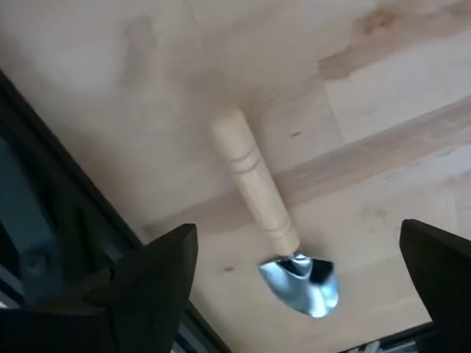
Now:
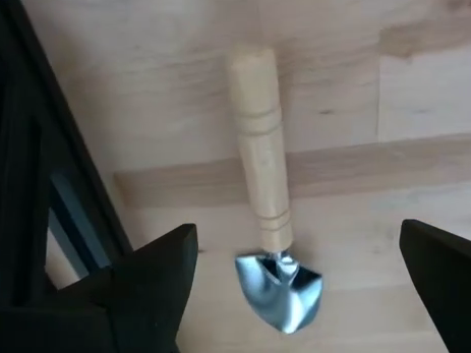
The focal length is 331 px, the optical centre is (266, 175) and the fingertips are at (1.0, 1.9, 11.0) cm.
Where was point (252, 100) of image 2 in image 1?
[234, 149]
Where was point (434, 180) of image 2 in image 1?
[402, 160]
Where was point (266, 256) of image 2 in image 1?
[282, 259]
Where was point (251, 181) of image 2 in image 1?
[251, 205]
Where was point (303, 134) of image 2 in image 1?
[284, 155]
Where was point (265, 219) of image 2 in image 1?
[271, 231]
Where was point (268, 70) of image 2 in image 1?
[239, 125]
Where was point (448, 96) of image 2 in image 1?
[388, 95]
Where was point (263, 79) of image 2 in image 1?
[237, 133]
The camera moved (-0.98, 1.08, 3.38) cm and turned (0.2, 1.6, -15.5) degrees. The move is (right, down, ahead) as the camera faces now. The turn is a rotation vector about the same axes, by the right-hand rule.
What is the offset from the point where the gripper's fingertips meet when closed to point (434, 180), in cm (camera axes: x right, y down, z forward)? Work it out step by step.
In image 1: (402, 160)
Lens distortion: small
Without the rotation = (402, 160) rotated by (-0.2, -1.6, 15.5) degrees = (390, 197)
Disparity in x = 390 - 434 = -44 px
Pixels from centre = 390 - 266 = 124 px
Depth = (focal length · move right - pixels from centre · move ahead) / disparity = (331 · (-0.98) - 124 · 3.38) / (-44) = (-324.38 - 419.12) / (-44) = -743.5 / (-44) = 16.9 cm
Right of the camera = (x - centre x) · depth / focal length = (434 - 266) · 16.9 / 331 = 8.6 cm
Down from the camera = (y - centre y) · depth / focal length = (180 - 175) · 16.9 / 331 = 0.3 cm
Offset = (right, down, depth) - fingertips = (8.6, 0.3, 16.9) - (1.0, 1.9, 11.0) = (7.6, -1.6, 5.9) cm
If I closed now, would that point be between the fingertips? no
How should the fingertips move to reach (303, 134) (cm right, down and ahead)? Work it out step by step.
In image 1: (284, 155)
Lens distortion: small
Without the rotation = (284, 155) rotated by (-0.2, -1.6, 15.5) degrees = (279, 160)
Disparity in y = 160 - 134 = 26 px
Pixels from centre = 160 - 175 = -15 px
Depth = (focal length · move down - pixels from centre · move ahead) / disparity = (331 · 1.08 - (-15) · 3.38) / 26 = (357.48 - (-50.7)) / 26 = 408.18 / 26 = 15.7 cm
Right of the camera = (x - centre x) · depth / focal length = (303 - 266) · 15.7 / 331 = 1.8 cm
Down from the camera = (y - centre y) · depth / focal length = (134 - 175) · 15.7 / 331 = -1.9 cm
Offset = (right, down, depth) - fingertips = (1.8, -1.9, 15.7) - (1.0, 1.9, 11.0) = (0.8, -3.8, 4.7) cm
If I closed now, would that point be between the fingertips? no
